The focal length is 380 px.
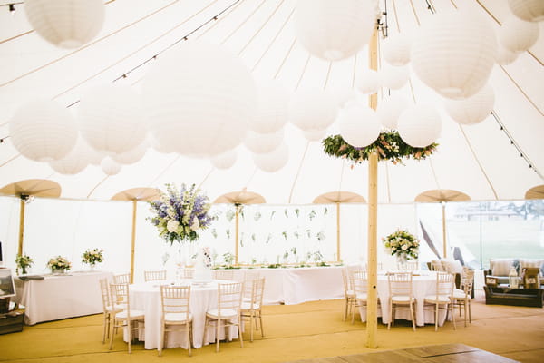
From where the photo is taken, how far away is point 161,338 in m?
4.96

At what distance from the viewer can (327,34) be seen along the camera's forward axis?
5.78ft

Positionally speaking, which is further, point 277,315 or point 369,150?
point 277,315

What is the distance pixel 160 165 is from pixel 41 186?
232 centimetres

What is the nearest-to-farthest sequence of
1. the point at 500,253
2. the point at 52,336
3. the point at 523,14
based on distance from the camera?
the point at 523,14 → the point at 52,336 → the point at 500,253

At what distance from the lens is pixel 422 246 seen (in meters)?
12.1

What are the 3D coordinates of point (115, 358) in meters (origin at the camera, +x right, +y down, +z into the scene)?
(-1.96, 2.23, 4.78)

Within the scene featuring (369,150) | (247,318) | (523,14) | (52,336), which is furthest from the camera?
(247,318)

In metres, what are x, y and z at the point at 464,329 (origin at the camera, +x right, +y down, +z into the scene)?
(3.17, 2.44, 6.26)

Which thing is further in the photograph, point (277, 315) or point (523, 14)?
point (277, 315)

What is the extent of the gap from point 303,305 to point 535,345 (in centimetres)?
442

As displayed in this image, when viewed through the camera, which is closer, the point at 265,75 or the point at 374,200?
the point at 374,200

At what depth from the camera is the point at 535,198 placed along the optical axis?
8.66m

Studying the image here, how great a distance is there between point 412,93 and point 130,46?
5.01m

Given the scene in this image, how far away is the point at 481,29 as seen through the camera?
68.7 inches

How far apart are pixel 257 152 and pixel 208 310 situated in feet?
10.7

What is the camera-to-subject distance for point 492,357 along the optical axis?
251 centimetres

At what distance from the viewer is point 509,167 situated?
8.24 m

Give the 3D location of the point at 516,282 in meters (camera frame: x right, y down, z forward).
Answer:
(5.36, 2.22, 8.35)

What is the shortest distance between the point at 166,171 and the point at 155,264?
264 centimetres

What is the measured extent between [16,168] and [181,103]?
6.83 metres

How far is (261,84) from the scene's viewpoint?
280 cm

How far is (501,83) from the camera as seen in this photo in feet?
19.9
